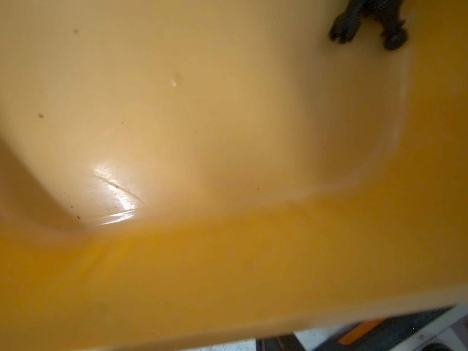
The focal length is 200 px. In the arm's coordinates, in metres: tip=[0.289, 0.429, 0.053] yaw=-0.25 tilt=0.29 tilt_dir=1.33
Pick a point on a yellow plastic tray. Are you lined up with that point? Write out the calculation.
Yellow plastic tray: at (204, 177)
Going straight down, the gripper lands at: (204, 272)
Offset right in the picture ≈ -0.001 m
Offset up in the picture ≈ 0.055 m
Picture right, in the arm's axes = (cos(yaw), sin(yaw)) = (cos(-0.25), sin(-0.25)) = (0.969, -0.247)
Picture up, in the arm's axes = (-sin(yaw), cos(yaw)) = (0.247, 0.969)
Move = offset right * picture right + offset up * picture up = -0.001 * (0.969, -0.247) + 0.055 * (0.247, 0.969) = (0.013, 0.054) m
Target = tip + move = (0.289, 0.429) + (0.013, 0.054) = (0.302, 0.483) m
Distance to move = sqrt(0.013^2 + 0.054^2) = 0.056 m
Lined up (within 0.02 m)? 0.056 >= 0.02, so no
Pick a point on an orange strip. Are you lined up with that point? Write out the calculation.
Orange strip: at (361, 329)
Going straight down, the gripper lands at: (204, 272)
Offset right in the picture ≈ 0.100 m
Offset up in the picture ≈ -0.037 m
Picture right, in the arm's axes = (cos(yaw), sin(yaw)) = (cos(-0.25), sin(-0.25)) = (0.969, -0.247)
Picture up, in the arm's axes = (-sin(yaw), cos(yaw)) = (0.247, 0.969)
Move = offset right * picture right + offset up * picture up = 0.100 * (0.969, -0.247) + (-0.037) * (0.247, 0.969) = (0.088, -0.061) m
Target = tip + move = (0.289, 0.429) + (0.088, -0.061) = (0.377, 0.368) m
Distance to move = sqrt(0.088^2 + (-0.061)^2) = 0.107 m
Lined up (within 0.02 m)? 0.107 >= 0.02, so no
